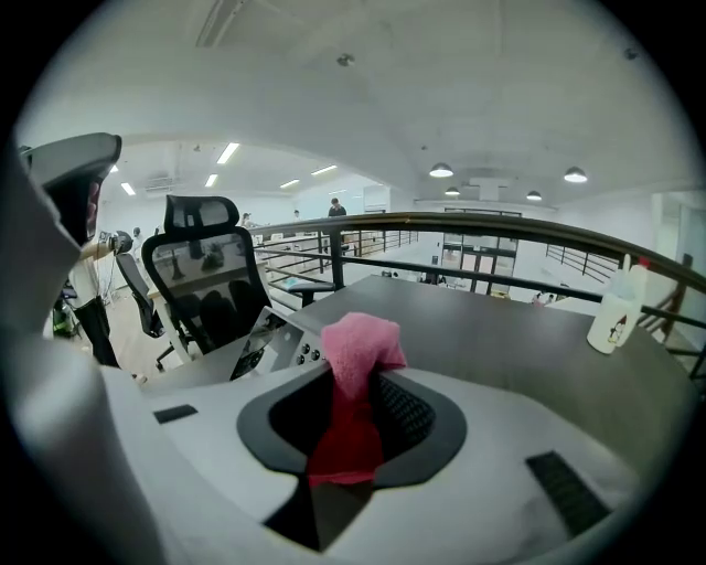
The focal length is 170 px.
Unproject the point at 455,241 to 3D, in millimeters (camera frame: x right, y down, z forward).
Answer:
(4403, -1643, 6618)

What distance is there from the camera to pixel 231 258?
64.9 centimetres

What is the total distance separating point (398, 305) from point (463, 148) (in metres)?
5.228

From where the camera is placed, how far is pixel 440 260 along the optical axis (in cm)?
721.8

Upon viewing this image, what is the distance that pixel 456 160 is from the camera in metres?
3.869

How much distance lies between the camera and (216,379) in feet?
0.666

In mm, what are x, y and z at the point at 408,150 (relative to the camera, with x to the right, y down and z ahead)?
(1472, -3515, 3806)

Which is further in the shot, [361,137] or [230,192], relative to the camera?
[230,192]

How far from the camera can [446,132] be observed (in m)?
2.843

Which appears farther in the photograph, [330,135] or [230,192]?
[230,192]

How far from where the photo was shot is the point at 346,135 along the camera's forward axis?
2.464m

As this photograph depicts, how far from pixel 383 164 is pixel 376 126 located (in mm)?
927

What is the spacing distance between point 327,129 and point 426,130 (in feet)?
8.023

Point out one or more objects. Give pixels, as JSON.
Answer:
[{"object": "cloth", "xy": [355, 370]}]

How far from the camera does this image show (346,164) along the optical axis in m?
2.785

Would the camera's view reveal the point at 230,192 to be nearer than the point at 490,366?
No

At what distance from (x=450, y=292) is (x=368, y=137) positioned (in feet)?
12.436

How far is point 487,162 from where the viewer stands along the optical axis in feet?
11.606
